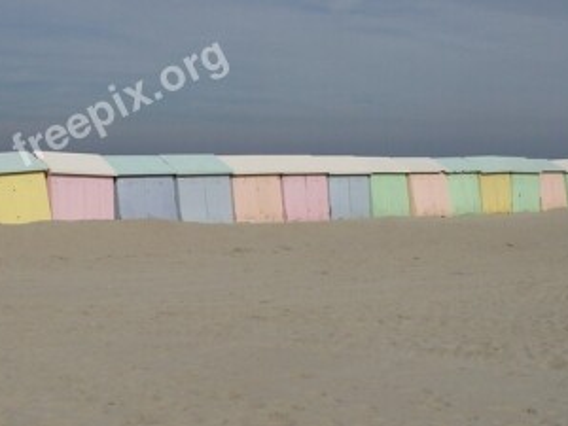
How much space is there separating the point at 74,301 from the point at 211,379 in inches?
226

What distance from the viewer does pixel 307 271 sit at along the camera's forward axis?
1987cm

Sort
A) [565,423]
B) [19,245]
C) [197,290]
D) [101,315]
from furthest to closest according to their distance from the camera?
[19,245] > [197,290] > [101,315] > [565,423]

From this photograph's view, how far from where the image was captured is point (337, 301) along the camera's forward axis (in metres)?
15.9

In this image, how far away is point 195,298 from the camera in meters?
16.0

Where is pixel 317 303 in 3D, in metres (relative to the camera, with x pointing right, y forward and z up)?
(0.52, 15.61, -1.55)

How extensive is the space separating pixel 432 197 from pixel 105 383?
95.7 ft

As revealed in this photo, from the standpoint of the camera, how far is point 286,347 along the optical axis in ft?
40.3

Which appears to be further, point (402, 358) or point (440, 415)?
point (402, 358)

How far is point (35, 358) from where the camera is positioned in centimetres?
1145

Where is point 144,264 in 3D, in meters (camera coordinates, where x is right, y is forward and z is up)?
(-3.32, 20.88, -1.21)

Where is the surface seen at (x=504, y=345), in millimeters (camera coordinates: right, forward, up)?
(2951, 12777, -1790)

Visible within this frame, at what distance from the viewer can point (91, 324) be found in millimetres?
13637

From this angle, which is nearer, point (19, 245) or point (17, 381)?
point (17, 381)

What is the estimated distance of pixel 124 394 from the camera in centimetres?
993

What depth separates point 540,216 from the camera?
126 ft

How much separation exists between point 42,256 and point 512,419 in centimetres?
1472

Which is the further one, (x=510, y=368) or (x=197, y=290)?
(x=197, y=290)

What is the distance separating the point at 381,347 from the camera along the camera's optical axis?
40.8ft

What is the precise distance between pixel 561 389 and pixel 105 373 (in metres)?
5.24

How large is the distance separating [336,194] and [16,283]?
1830cm

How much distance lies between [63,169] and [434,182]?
1768cm

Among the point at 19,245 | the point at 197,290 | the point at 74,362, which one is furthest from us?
the point at 19,245
